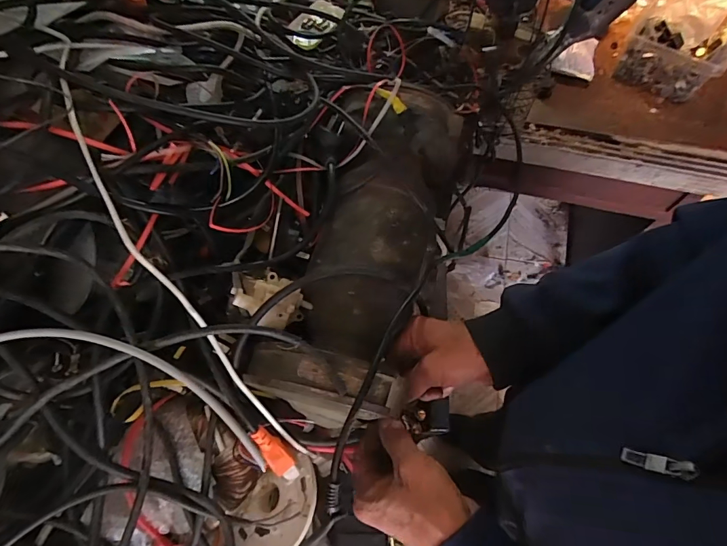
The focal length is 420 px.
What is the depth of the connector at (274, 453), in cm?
40.5
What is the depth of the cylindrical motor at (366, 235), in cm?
44.6
